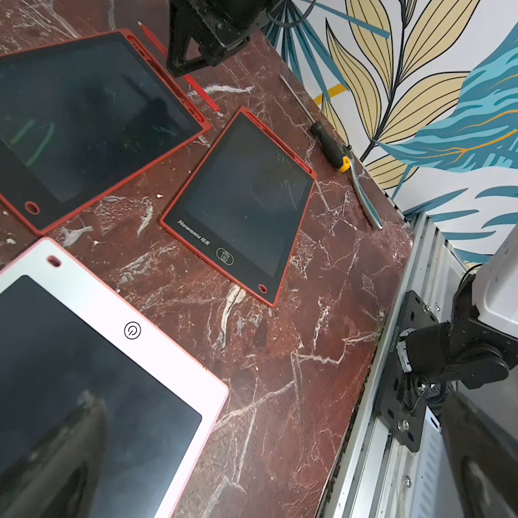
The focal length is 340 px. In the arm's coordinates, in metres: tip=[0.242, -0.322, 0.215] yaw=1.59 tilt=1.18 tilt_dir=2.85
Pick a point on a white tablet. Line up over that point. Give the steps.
White tablet: pixel (41, 408)
Going straight down, the gripper lands at: (98, 442)
Error right in the picture ~ -0.039 m
Error up in the picture ~ 0.016 m
Picture right, in the arm's axes = (cos(yaw), sin(yaw)) = (cos(1.59), sin(1.59)) = (-0.019, 1.000)
Picture up, in the arm's axes = (-sin(yaw), cos(yaw)) = (-1.000, -0.019)
Move = error right * picture right + error up * picture up = -0.039 * (-0.019, 1.000) + 0.016 * (-1.000, -0.019) = (-0.015, -0.039) m
Target = tip + move = (0.242, -0.322) + (-0.015, -0.039) = (0.227, -0.361) m
Distance to move = sqrt((-0.015)**2 + (-0.039)**2) = 0.042 m
Already lined up (within 0.02 m)? 0.042 >= 0.02, so no
